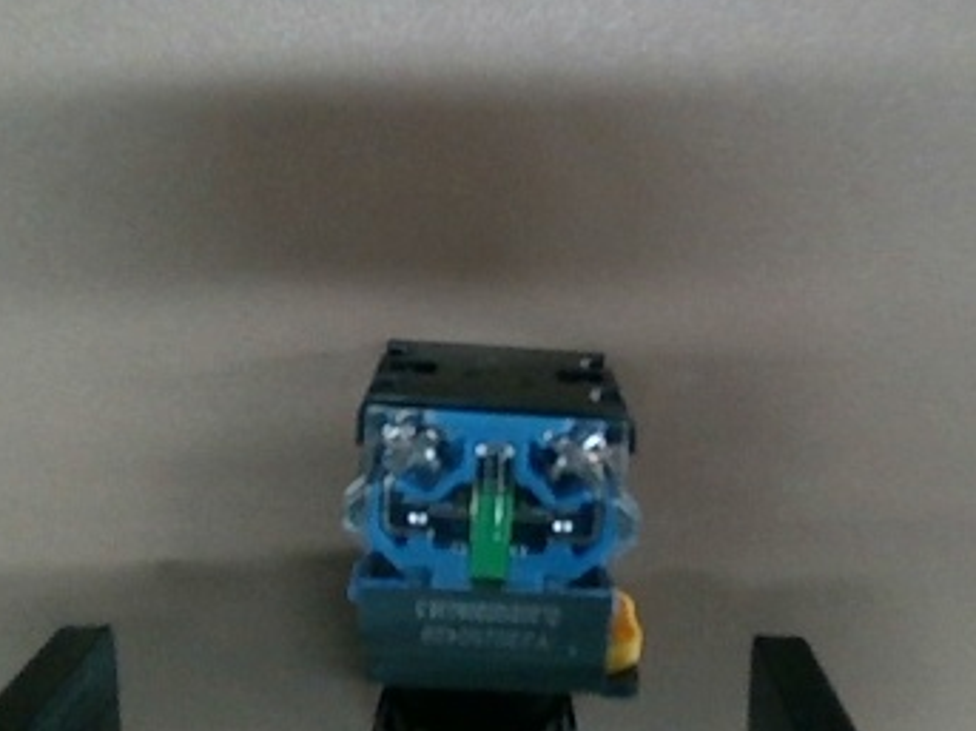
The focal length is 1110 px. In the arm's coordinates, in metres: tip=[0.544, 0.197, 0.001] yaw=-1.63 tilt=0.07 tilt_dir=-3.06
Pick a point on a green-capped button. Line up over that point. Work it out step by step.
Green-capped button: pixel (488, 558)
Spot straight below the gripper: (444, 663)
Gap right in the image ≈ 0.007 m
Gap up in the image ≈ 0.026 m
Image right, in the arm's axes = (cos(yaw), sin(yaw)) = (cos(-1.63), sin(-1.63)) = (-0.059, -0.998)
Image up, in the arm's axes = (-sin(yaw), cos(yaw)) = (0.998, -0.059)
Move = gap right * image right + gap up * image up = 0.007 * (-0.059, -0.998) + 0.026 * (0.998, -0.059) = (0.026, -0.009) m
New position = tip + move = (0.544, 0.197) + (0.026, -0.009) = (0.570, 0.188) m
Length of the move = sqrt(0.026^2 + (-0.009)^2) = 0.028 m
Lined up already (within 0.02 m)? 0.028 >= 0.02, so no
